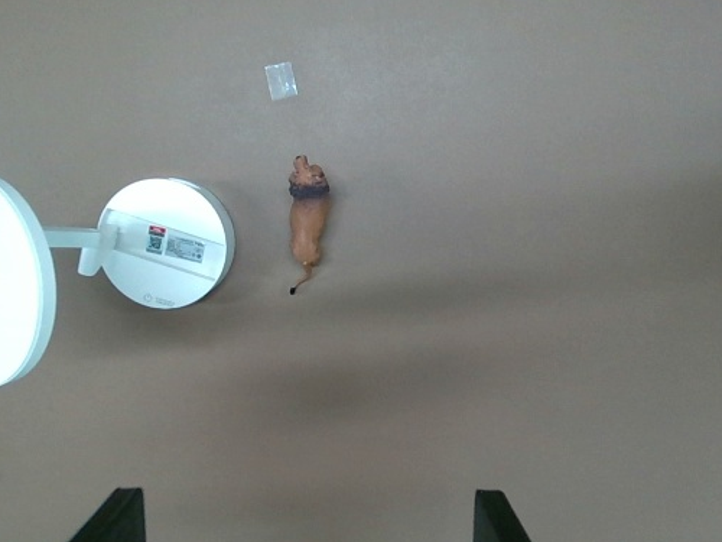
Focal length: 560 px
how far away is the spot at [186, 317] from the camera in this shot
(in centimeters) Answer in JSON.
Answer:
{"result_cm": 54.2}
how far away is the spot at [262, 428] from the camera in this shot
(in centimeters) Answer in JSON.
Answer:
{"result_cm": 56.3}
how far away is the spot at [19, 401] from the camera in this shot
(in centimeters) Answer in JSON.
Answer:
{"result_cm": 55.4}
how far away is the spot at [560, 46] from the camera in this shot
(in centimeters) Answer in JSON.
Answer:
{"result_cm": 50.8}
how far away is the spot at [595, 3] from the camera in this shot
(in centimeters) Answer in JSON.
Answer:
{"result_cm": 50.3}
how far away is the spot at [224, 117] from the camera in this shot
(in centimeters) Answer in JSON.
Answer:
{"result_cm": 51.2}
